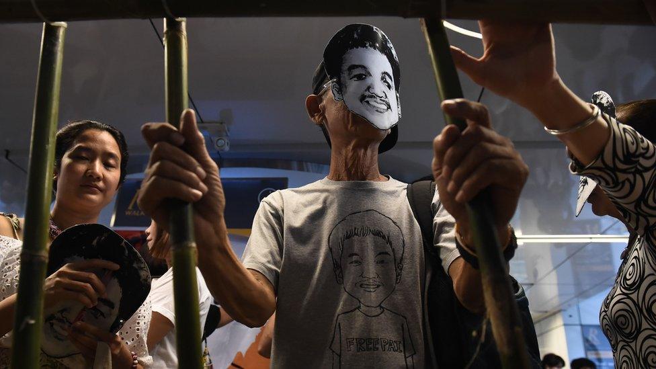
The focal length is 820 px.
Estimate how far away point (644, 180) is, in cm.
121.1
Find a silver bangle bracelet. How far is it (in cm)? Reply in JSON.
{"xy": [579, 125], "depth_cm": 114.6}
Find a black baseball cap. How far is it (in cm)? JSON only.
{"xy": [318, 89], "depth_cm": 158.3}
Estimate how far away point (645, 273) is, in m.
1.303
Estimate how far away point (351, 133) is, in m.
1.487
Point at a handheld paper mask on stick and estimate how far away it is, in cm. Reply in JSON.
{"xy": [115, 283], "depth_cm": 127.0}
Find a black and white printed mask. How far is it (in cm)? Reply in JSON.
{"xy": [585, 181], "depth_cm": 167.0}
